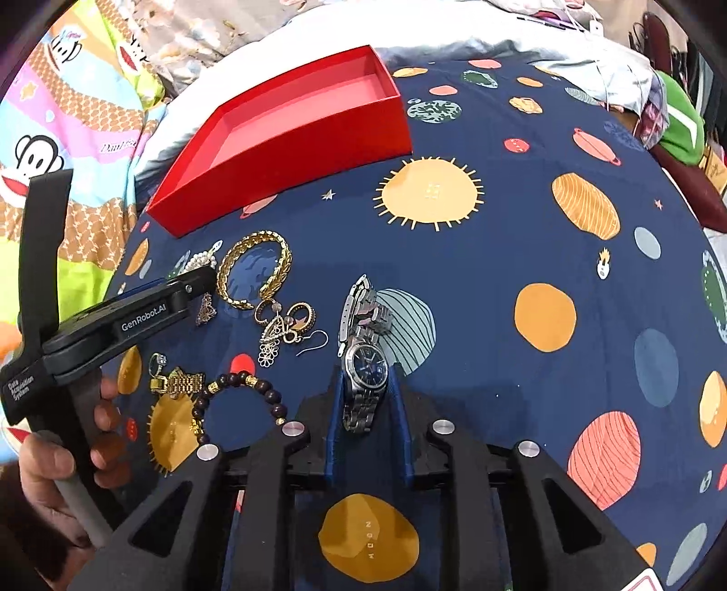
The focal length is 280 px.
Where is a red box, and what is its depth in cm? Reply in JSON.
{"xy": [331, 116], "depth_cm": 15.1}
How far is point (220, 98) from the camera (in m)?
0.360
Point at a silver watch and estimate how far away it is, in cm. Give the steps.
Position in the image: (364, 318)
Edge pixels: (359, 433), (367, 277)
Span in pixels = √((367 − 359)² + (433 − 277)²) = 156 px
Physical span ≈ 7.5 cm
Distance = focal length × physical span / span in pixels = 280 × 7.5 / 156 = 13.5 cm
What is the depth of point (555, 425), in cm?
9.4
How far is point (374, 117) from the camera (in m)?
0.154
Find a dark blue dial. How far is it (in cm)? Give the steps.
Position in the image: (369, 364)
Edge pixels: (352, 366), (387, 366)
Span in pixels = 387 − 352 = 35 px
Physical span ≈ 1.6 cm
Distance = focal length × physical span / span in pixels = 280 × 1.6 / 35 = 12.8 cm
